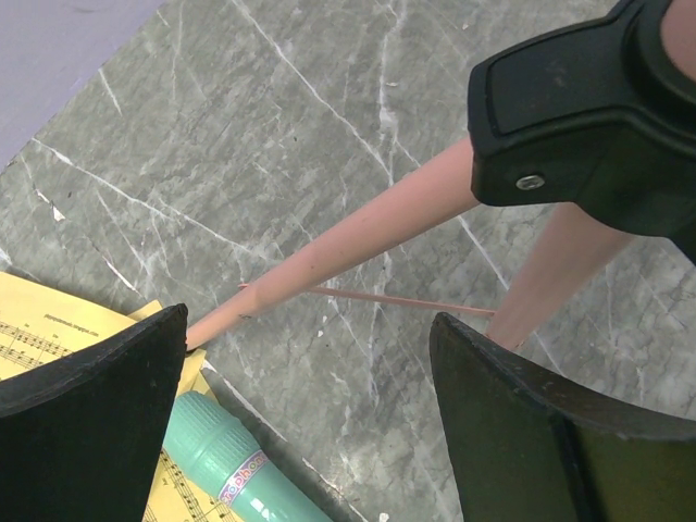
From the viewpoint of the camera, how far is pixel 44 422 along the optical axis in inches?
2.84

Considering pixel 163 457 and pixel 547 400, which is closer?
pixel 547 400

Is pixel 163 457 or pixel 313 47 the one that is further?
pixel 313 47

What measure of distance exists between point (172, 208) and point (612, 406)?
361 mm

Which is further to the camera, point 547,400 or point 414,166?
point 414,166

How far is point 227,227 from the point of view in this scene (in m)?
0.365

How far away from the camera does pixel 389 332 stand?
320 mm

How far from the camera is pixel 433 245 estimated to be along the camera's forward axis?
1.094 feet

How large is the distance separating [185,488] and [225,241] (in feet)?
0.577

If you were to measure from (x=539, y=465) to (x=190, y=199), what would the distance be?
1.161ft

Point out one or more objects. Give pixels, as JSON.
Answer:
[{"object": "pink leg", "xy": [345, 234]}]

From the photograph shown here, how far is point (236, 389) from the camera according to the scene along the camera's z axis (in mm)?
324

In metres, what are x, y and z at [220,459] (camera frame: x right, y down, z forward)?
(-0.076, 0.118, 0.274)

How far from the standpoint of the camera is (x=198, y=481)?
27.5 centimetres

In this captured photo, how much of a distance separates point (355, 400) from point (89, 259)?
0.247 meters

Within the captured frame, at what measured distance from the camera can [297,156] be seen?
1.230 feet

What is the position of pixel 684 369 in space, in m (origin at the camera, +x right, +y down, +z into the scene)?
(0.199, 0.064, 0.284)

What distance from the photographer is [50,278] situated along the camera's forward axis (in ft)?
1.243
